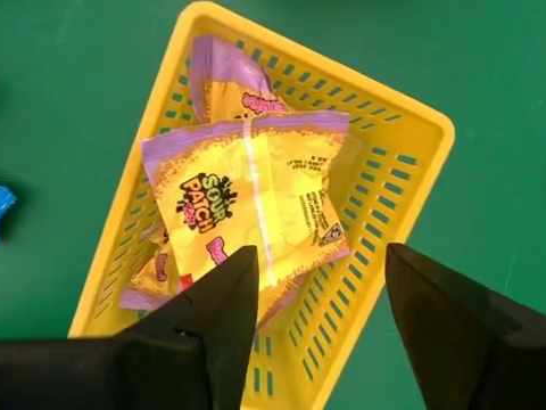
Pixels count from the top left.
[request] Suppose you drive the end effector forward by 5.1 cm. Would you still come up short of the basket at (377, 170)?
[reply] yes
